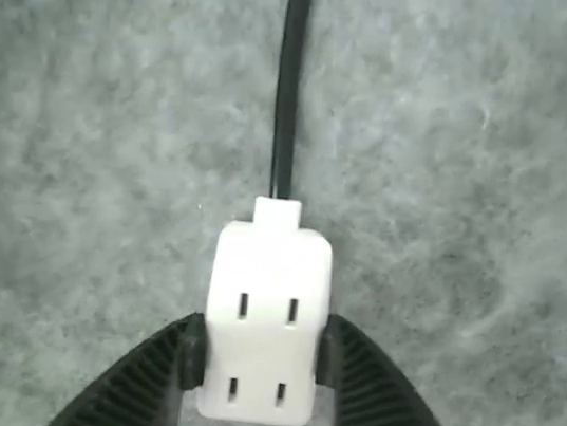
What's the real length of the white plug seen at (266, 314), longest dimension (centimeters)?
5.6 centimetres

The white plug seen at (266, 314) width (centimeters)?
3.0 centimetres

